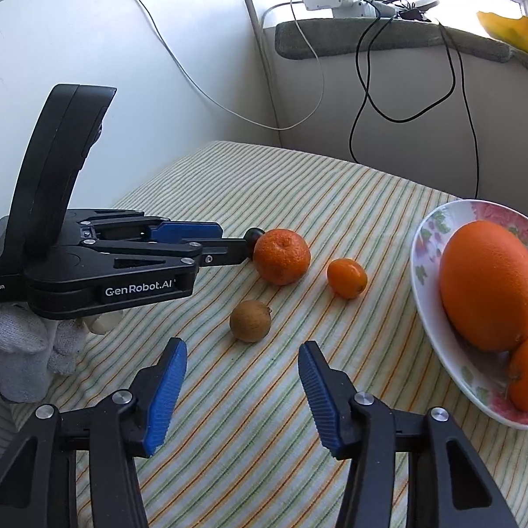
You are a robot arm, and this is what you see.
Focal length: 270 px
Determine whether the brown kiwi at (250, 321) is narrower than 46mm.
Yes
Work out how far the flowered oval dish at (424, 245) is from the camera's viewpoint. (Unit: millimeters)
143
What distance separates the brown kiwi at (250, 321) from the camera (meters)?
0.155
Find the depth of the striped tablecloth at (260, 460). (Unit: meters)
0.115
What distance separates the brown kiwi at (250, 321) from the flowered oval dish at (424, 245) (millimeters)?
122
